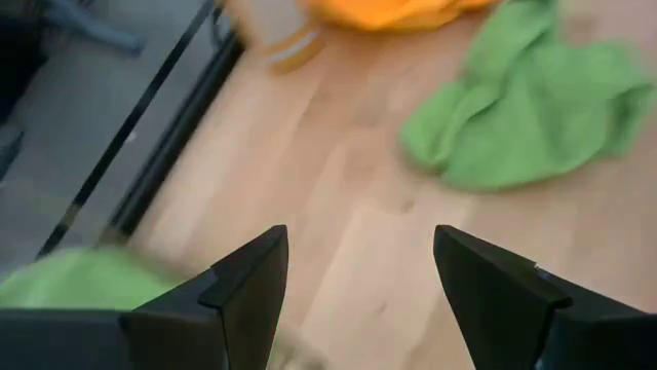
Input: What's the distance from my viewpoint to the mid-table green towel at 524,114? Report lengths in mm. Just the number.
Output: 268
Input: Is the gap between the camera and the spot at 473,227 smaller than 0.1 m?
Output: No
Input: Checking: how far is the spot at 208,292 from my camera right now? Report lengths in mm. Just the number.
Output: 65
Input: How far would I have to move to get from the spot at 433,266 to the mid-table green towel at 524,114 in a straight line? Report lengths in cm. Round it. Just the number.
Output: 14
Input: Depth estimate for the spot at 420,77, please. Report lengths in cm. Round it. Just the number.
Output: 34
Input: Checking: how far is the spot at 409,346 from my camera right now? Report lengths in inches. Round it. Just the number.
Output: 10
